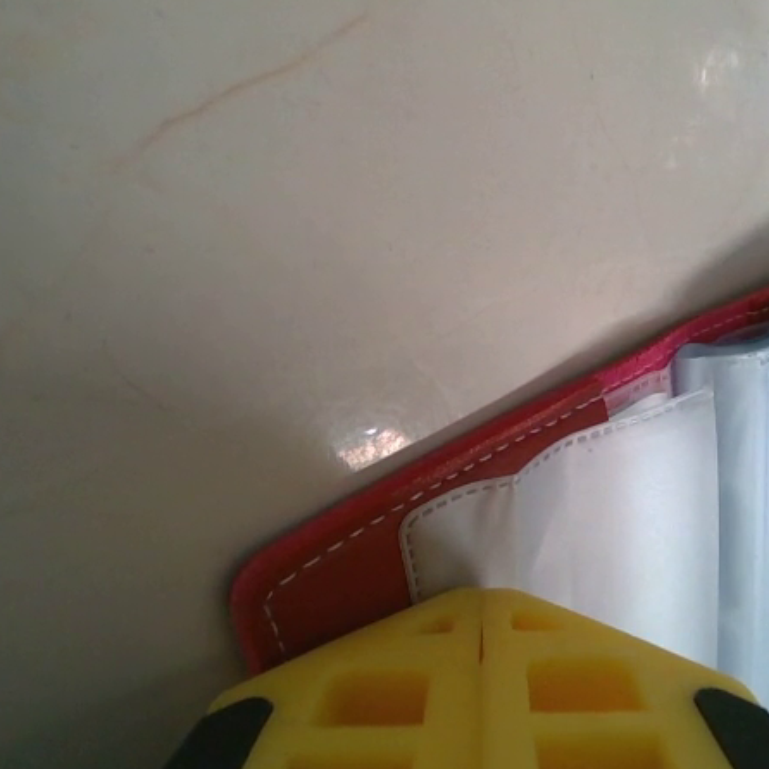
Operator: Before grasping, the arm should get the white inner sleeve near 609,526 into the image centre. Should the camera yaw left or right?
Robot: Right.
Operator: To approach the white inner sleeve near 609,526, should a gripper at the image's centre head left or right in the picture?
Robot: Right.
